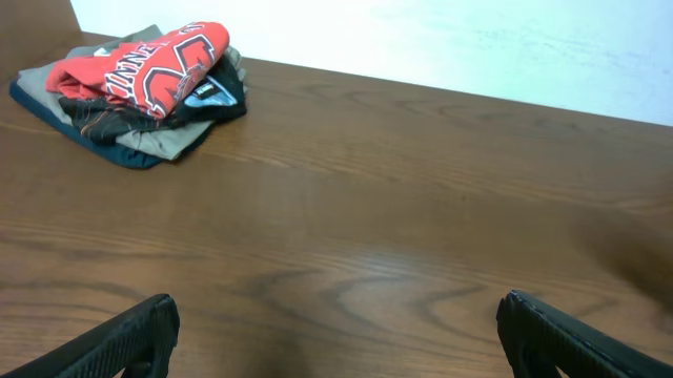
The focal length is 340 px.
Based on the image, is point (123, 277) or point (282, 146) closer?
point (123, 277)

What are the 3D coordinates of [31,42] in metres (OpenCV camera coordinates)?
(-0.589, -0.279, 0.644)

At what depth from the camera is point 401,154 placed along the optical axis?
0.620 metres

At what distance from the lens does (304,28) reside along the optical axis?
2.380ft

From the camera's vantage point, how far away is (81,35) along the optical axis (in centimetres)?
74.4

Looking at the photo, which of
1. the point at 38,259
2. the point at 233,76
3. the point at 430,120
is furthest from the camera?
the point at 430,120

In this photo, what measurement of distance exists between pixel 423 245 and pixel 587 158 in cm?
48.6

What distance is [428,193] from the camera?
1.844 feet

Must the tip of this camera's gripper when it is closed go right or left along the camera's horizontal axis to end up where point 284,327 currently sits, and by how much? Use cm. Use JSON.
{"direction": "left", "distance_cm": 6.1}

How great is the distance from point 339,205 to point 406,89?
1.322ft

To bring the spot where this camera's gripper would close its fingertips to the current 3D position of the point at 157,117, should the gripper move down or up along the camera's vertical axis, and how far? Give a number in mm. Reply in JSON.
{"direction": "up", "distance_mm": 133}

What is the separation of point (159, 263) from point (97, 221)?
0.356 feet

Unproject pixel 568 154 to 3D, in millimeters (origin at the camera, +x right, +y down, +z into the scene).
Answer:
(479, -72, 712)

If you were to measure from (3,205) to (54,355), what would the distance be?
522mm

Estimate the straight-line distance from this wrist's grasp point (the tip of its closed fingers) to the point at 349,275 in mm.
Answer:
347

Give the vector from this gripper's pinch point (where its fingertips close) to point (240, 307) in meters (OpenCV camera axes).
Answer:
(-0.112, 0.100, 0.289)

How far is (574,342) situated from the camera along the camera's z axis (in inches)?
2.63

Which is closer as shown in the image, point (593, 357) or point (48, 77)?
point (593, 357)

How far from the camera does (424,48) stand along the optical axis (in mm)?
744

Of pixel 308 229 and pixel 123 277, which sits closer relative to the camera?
pixel 123 277

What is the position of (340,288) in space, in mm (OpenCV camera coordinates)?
(0, 122, 420)

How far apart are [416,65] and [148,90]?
554mm

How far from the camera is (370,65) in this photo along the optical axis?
77.6 centimetres

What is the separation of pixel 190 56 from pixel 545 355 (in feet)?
1.784

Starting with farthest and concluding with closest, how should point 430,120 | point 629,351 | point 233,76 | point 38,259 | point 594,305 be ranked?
point 430,120, point 233,76, point 594,305, point 38,259, point 629,351

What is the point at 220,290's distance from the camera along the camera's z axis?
1.294 ft

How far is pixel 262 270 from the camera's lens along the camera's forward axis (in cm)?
42.1
